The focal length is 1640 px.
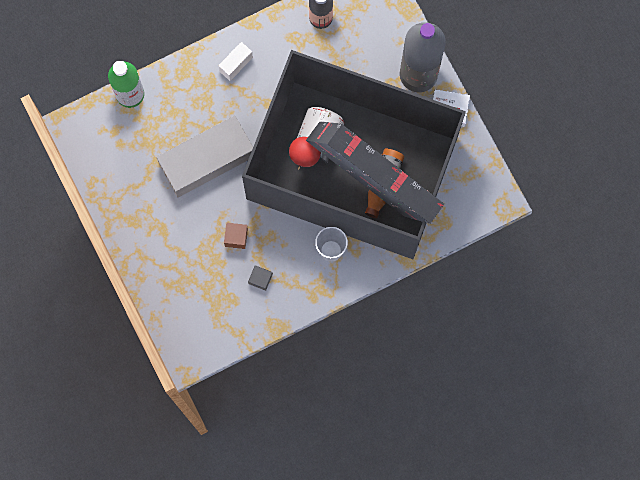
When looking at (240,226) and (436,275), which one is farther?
(436,275)

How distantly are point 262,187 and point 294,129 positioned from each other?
0.857 feet

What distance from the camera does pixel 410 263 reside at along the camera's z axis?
3683 mm

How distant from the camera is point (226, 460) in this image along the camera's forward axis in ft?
14.853

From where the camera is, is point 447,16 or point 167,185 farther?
point 447,16

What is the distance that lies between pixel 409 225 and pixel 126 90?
0.698m

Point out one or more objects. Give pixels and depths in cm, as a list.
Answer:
- box (205,156): 366.8 cm

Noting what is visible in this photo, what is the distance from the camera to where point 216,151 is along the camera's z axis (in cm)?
367.0

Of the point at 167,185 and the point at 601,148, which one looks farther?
the point at 601,148

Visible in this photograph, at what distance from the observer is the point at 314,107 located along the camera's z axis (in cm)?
367.6

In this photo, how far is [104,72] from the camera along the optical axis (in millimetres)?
4750

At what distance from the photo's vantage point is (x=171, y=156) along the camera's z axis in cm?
366.8

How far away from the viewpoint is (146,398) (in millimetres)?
4561

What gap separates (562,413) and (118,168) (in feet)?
5.052

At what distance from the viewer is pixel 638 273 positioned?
463.4 cm

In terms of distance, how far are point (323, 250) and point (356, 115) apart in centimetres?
32.3

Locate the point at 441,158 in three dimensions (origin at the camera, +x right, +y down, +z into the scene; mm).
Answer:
(275, -185, 3729)

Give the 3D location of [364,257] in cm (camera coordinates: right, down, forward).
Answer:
(10.0, 3.9, 368.6)
